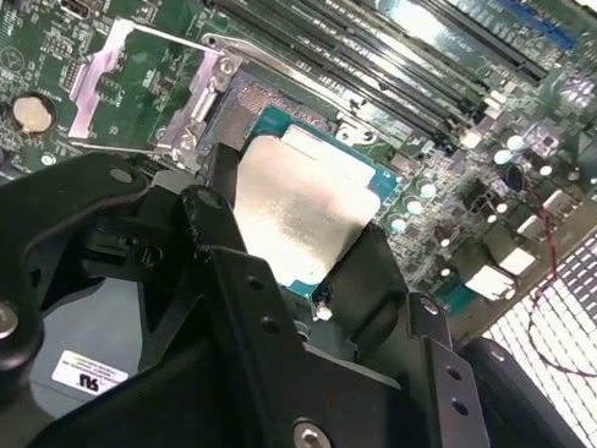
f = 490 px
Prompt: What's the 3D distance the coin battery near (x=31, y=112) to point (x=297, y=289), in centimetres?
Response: 18.5 cm

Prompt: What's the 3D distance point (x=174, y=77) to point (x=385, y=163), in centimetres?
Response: 12.2 cm

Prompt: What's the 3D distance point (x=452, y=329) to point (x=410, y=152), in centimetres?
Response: 12.0 cm

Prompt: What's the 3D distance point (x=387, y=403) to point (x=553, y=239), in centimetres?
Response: 22.8 cm

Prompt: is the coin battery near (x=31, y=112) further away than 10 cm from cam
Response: yes

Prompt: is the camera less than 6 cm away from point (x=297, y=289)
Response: no

